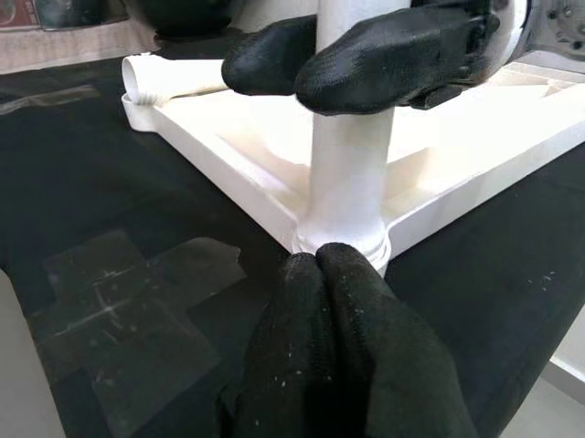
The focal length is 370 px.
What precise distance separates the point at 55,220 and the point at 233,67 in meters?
0.197

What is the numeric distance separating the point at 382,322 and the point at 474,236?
212 millimetres

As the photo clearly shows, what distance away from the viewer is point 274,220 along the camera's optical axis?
0.748ft

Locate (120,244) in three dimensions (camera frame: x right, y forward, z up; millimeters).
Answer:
(-115, 235, -13)

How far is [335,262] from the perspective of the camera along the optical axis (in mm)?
82

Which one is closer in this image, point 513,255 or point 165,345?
point 165,345

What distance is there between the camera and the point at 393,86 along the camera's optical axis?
10.7cm

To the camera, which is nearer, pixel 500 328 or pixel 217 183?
pixel 500 328

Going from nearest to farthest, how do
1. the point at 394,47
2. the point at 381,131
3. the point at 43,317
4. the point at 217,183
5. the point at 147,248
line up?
the point at 394,47
the point at 381,131
the point at 43,317
the point at 147,248
the point at 217,183

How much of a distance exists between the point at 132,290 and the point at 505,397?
0.190m

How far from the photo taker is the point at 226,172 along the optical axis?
0.872ft

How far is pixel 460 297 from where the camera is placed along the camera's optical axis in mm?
205

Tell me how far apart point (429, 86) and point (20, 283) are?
0.761 feet

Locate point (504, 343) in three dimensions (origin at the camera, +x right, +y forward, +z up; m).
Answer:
(0.100, 0.183, -0.059)

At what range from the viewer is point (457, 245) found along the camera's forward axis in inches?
9.41

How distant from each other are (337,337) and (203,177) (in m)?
0.259

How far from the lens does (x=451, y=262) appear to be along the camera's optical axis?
8.90 inches

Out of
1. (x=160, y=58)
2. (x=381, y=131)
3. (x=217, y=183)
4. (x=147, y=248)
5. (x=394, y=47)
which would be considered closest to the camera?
(x=394, y=47)

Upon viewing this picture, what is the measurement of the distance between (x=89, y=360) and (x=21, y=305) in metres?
0.062

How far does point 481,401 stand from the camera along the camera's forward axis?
16.0 cm

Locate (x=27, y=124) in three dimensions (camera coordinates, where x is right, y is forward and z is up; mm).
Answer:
(-291, 388, 107)

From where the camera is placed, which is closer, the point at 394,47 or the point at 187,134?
the point at 394,47

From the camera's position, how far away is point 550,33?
0.515 ft
